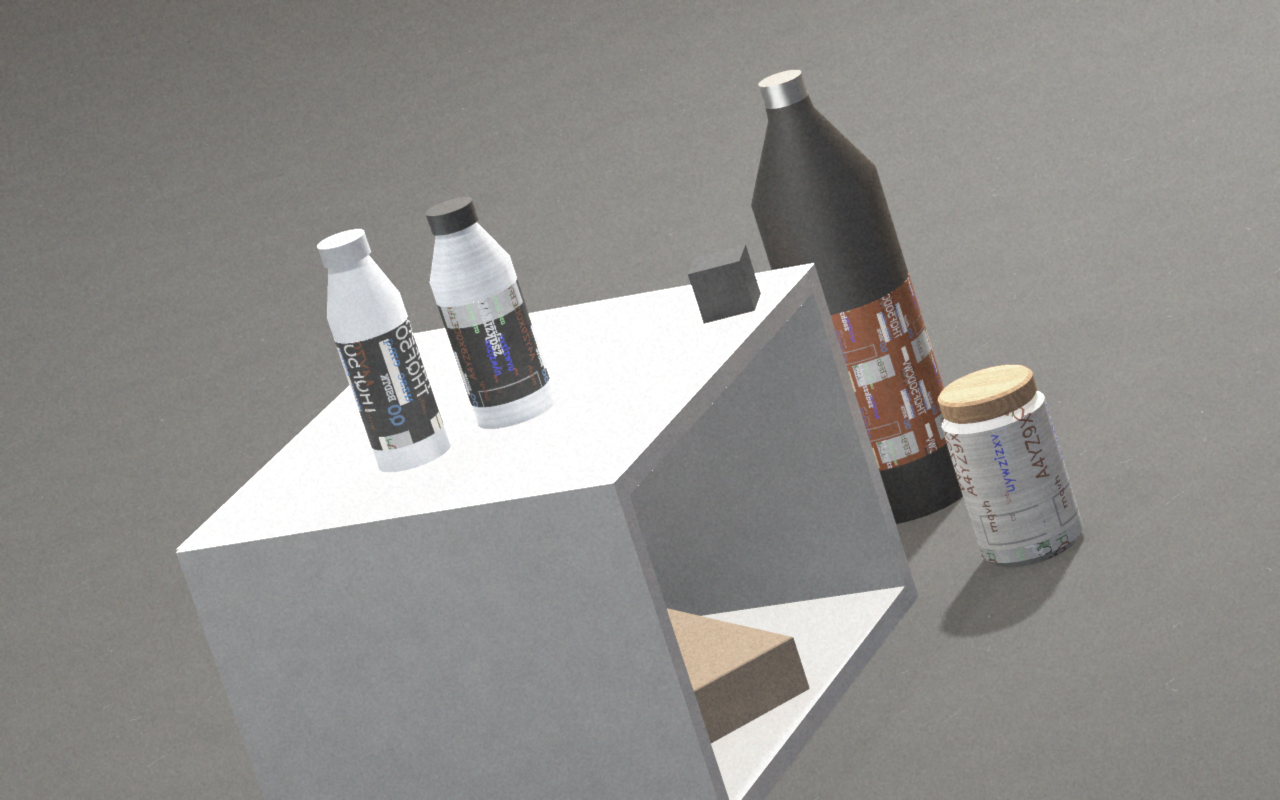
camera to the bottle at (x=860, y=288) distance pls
11.8 ft
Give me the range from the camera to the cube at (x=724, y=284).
11.1 ft
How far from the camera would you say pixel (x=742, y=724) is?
11.0 ft
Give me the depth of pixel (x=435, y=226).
10.8 ft
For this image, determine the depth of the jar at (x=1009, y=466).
11.4 ft
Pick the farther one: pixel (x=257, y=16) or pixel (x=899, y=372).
pixel (x=257, y=16)
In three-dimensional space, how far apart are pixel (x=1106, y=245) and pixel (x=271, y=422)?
2.3 ft
